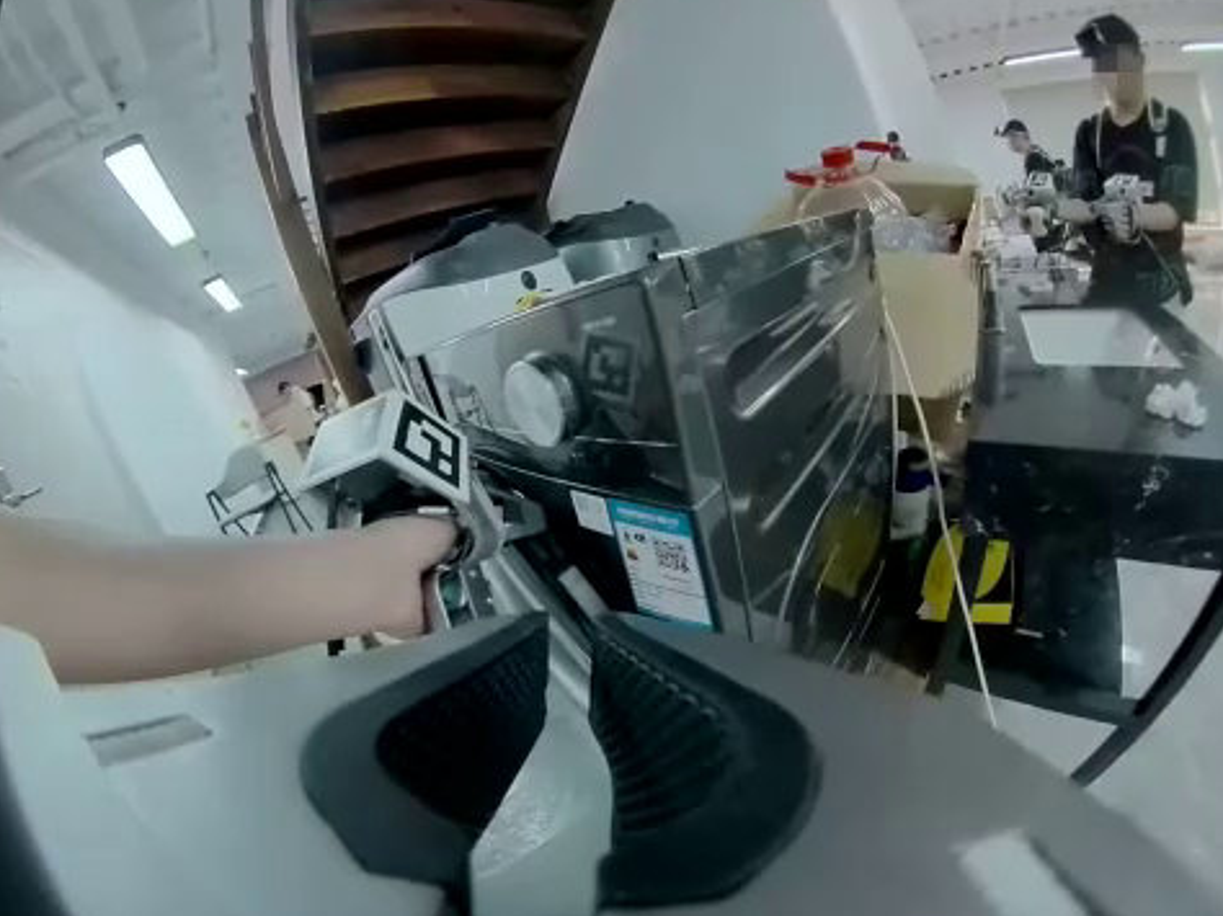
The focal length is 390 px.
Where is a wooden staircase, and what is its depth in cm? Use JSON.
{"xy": [416, 94], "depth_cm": 108.3}
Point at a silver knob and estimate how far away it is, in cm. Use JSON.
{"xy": [543, 401], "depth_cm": 25.2}
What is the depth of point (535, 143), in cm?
160.6
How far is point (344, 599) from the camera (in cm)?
17.8
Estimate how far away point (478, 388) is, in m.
0.36
